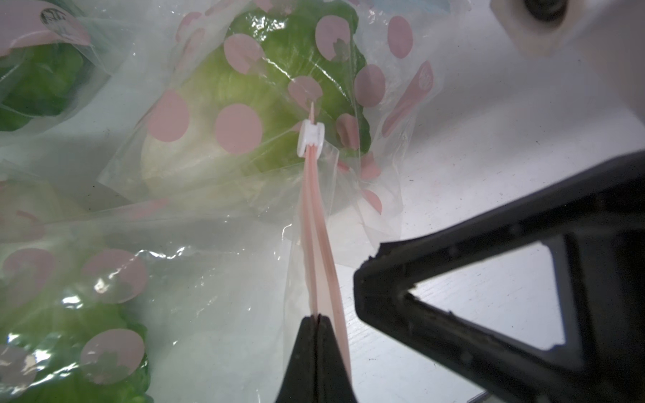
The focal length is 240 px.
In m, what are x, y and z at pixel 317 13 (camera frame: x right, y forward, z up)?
(-0.003, 0.140, 0.105)

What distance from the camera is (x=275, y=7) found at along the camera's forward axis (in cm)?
13.3

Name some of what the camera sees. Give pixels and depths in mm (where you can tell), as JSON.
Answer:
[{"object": "white slider", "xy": [310, 137]}, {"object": "zip-top bag", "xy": [208, 219]}, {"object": "chinese cabbage", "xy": [252, 103], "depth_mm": 130}]

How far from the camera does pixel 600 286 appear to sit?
6.2 cm

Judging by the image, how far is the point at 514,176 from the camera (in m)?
0.262

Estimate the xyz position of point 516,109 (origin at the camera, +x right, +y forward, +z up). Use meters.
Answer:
(0.213, 0.267, 0.096)

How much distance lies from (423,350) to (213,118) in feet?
0.439

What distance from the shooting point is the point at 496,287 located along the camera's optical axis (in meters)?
0.251

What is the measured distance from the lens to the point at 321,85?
0.146 meters

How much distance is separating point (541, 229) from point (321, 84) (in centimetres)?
12.5

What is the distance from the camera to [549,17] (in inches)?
2.86

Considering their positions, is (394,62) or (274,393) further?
(274,393)

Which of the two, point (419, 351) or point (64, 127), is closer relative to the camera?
point (419, 351)

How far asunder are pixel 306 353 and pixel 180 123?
122 mm

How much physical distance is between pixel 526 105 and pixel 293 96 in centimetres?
27.9

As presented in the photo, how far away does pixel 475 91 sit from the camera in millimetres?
263

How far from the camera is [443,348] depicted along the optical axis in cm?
7.4

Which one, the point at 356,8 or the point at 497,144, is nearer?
the point at 356,8
